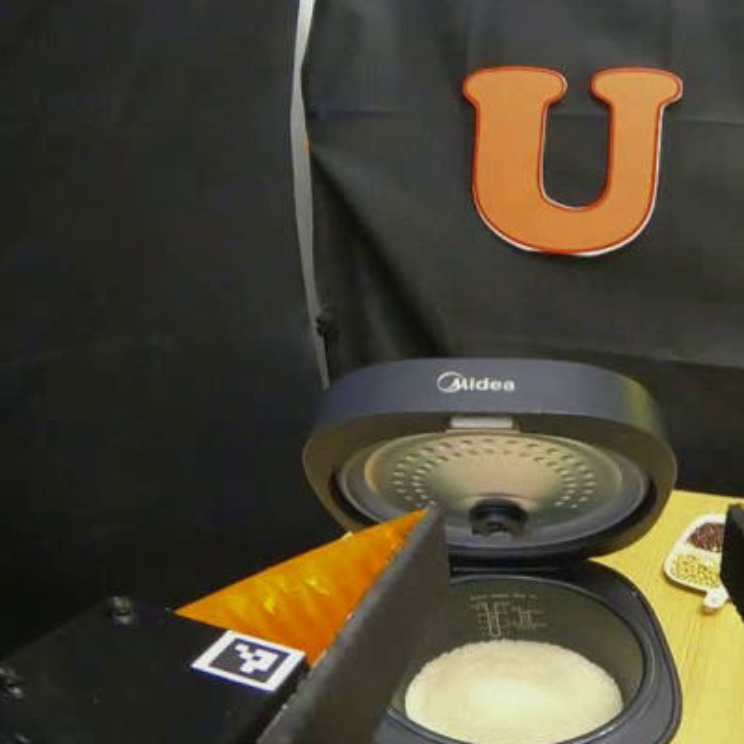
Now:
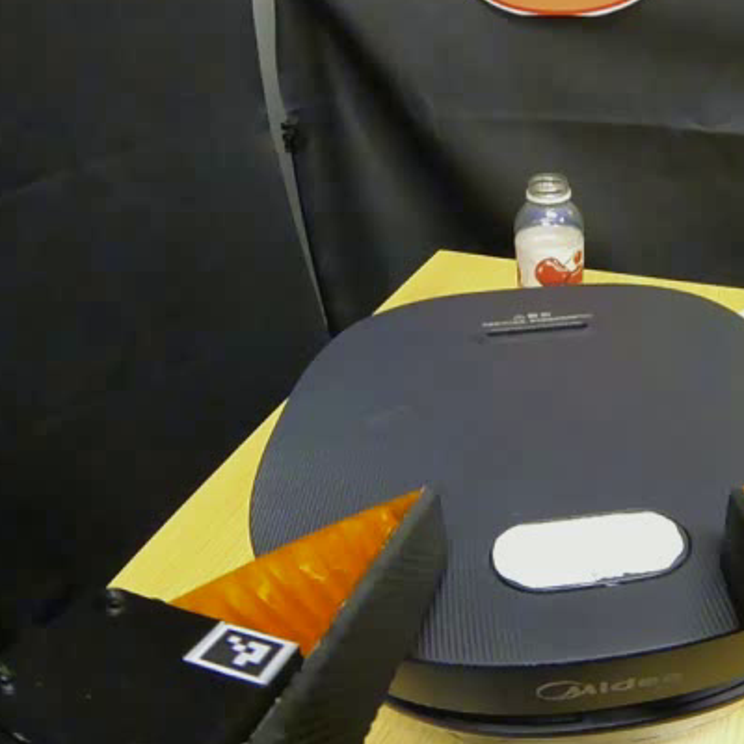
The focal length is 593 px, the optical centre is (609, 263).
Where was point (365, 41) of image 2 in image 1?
[392, 255]
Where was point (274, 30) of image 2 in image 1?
[312, 233]
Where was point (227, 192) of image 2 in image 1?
[266, 373]
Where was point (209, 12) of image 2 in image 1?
[253, 212]
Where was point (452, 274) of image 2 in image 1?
hidden
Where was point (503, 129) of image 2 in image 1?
[509, 349]
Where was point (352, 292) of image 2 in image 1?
hidden
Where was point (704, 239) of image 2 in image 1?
[681, 448]
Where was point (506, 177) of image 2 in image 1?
hidden
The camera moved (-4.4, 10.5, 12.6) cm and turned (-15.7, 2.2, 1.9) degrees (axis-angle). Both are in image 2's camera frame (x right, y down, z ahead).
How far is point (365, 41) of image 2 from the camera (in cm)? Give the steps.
In image 1: (392, 255)
Lens distortion: too large to triangulate
Depth by eye: about 71.5 cm
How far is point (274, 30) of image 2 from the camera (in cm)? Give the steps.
In image 1: (312, 233)
Lens distortion: too large to triangulate
Depth by eye: about 70.5 cm
